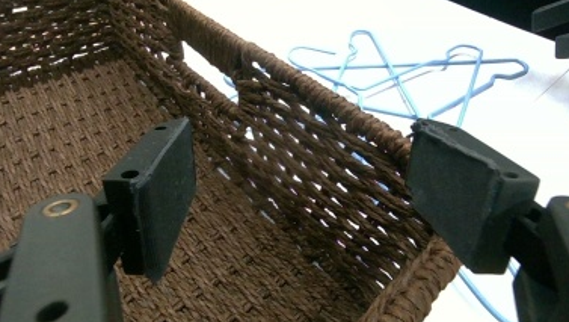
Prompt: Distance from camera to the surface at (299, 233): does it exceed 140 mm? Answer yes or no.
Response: Yes.

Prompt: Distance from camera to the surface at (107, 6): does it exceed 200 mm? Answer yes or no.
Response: Yes.

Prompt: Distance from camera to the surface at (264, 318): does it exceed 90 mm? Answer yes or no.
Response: Yes.

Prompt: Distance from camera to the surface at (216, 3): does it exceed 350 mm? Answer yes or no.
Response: Yes.

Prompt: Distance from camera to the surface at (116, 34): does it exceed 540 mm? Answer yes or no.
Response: No.

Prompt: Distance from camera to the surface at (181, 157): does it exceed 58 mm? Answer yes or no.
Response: Yes.

